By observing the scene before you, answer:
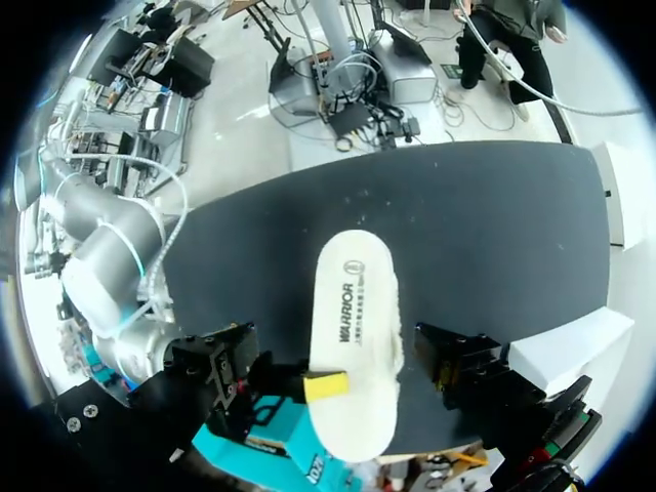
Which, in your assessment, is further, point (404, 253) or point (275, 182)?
point (275, 182)

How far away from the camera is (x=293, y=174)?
1.159ft

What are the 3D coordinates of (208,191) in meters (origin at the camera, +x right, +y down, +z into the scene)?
(-0.871, -0.420, 1.273)

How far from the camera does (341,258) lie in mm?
184

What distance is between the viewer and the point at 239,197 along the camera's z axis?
0.383 metres

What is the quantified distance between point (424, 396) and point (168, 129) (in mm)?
2065

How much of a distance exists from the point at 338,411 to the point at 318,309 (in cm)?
10.4

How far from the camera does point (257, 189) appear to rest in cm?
37.2

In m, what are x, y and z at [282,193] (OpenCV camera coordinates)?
(-0.091, -0.102, 0.360)

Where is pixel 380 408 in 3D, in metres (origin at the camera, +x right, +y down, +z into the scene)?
(0.043, 0.146, 0.161)

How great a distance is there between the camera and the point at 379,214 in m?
0.324

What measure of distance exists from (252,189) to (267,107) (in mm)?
1159

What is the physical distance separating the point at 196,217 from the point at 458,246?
0.527m

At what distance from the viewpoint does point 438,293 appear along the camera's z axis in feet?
1.022

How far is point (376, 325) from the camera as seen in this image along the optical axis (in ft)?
0.567

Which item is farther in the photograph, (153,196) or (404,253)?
(153,196)

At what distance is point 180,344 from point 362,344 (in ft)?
0.472

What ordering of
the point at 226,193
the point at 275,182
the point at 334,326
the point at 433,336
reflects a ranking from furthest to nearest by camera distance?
the point at 226,193, the point at 275,182, the point at 334,326, the point at 433,336

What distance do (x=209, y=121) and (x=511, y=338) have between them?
2025mm

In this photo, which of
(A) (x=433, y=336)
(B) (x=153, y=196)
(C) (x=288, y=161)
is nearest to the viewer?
(A) (x=433, y=336)

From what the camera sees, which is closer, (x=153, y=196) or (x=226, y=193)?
(x=226, y=193)

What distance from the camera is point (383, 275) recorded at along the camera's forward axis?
0.581ft

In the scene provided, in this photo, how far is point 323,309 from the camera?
0.180 metres
